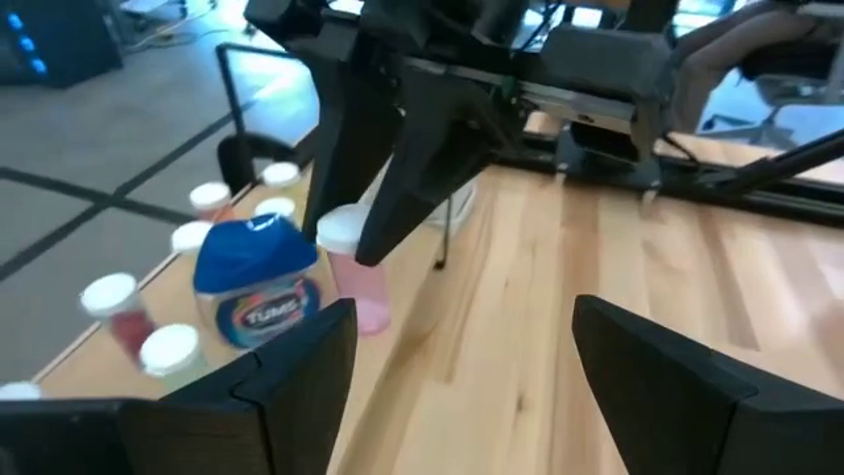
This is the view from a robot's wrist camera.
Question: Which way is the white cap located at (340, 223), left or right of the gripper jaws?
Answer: left

